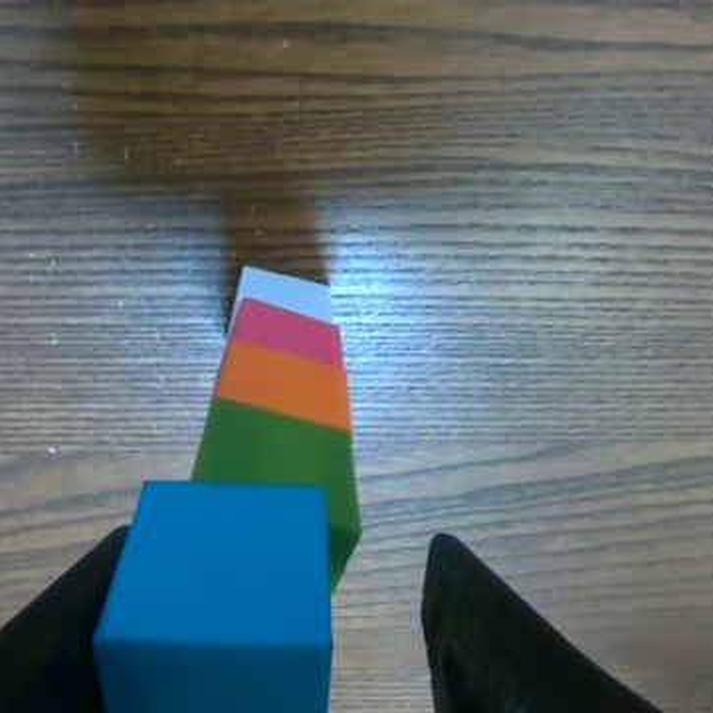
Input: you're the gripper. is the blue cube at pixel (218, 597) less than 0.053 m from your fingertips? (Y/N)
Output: Y
